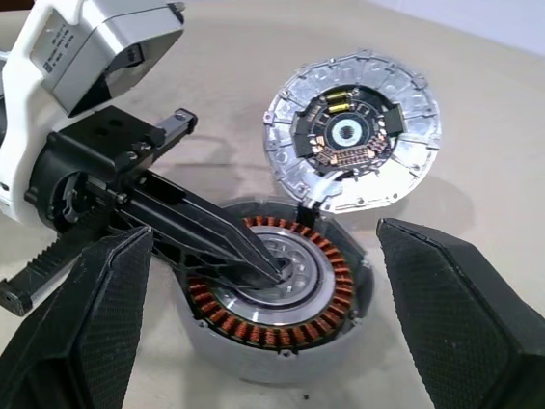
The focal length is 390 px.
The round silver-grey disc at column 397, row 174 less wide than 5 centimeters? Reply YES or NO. NO
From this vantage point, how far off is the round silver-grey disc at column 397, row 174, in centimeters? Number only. 19.5
